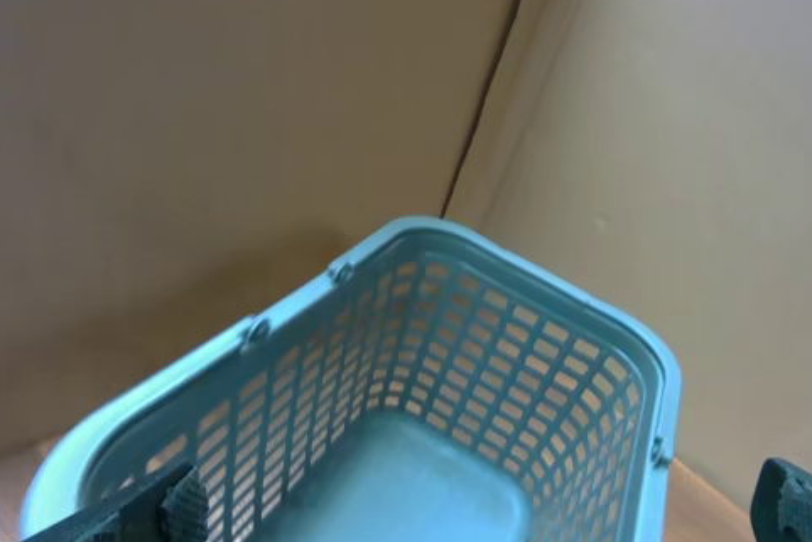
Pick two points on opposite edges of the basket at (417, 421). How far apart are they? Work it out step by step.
Real size ≈ 39.3 cm
Edge pixels: (102, 407), (676, 407)
Apparent size = 676 - 102 = 574 px
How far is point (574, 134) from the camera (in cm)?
81.6
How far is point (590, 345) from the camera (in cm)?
57.0
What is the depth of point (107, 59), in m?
0.384
